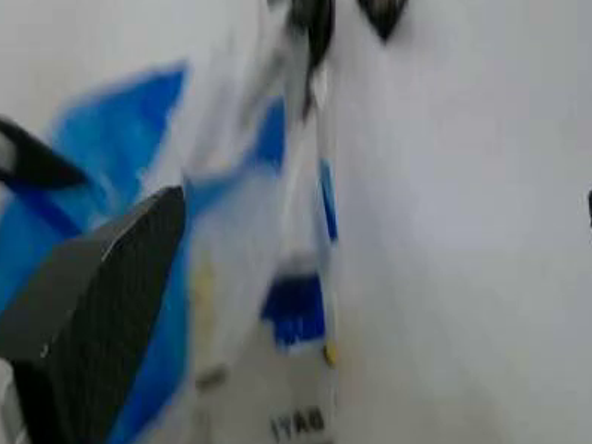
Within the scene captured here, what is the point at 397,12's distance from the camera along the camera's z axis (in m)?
0.408

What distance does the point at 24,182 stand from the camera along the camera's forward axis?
22.7 centimetres

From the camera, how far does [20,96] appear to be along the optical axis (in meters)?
0.581

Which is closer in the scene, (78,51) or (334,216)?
(334,216)

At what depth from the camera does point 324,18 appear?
41.1 centimetres

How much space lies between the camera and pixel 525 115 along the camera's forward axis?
0.396 m

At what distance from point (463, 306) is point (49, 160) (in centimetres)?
34.7

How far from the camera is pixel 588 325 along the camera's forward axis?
403 millimetres

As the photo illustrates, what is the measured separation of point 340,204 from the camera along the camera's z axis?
18.26 inches

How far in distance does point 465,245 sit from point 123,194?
0.986 ft

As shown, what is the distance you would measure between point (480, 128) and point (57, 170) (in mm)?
328

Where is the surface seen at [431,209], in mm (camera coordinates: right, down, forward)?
(125, -9, 435)

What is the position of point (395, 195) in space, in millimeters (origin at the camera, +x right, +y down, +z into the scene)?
(94, -19, 445)

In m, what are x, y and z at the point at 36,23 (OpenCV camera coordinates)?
(-0.291, -0.169, 0.559)

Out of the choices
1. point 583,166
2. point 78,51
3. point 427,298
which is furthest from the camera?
point 78,51

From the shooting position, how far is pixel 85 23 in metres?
0.536

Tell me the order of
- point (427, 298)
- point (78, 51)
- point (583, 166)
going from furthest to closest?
point (78, 51) > point (427, 298) > point (583, 166)

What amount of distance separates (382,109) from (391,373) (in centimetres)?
19.1

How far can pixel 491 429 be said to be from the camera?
44.6cm

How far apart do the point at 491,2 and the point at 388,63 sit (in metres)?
0.095

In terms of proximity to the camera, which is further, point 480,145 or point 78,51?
point 78,51

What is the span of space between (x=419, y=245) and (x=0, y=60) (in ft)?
1.659
